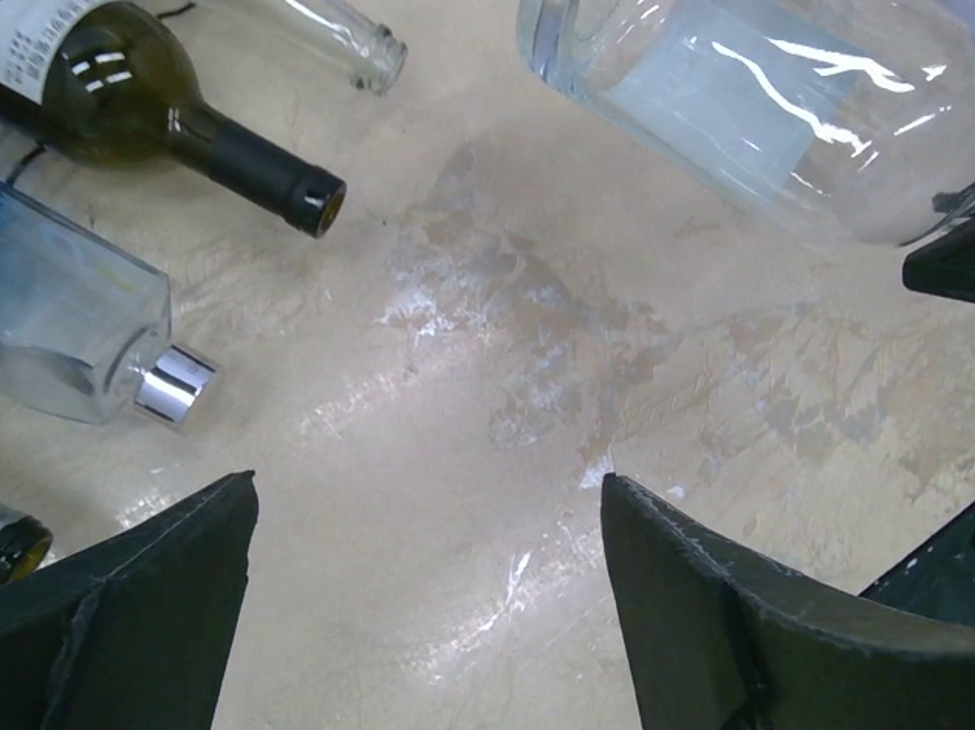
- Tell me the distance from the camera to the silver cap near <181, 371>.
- About 267 mm.
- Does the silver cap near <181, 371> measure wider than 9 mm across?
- Yes.
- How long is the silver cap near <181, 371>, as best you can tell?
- About 30 mm.
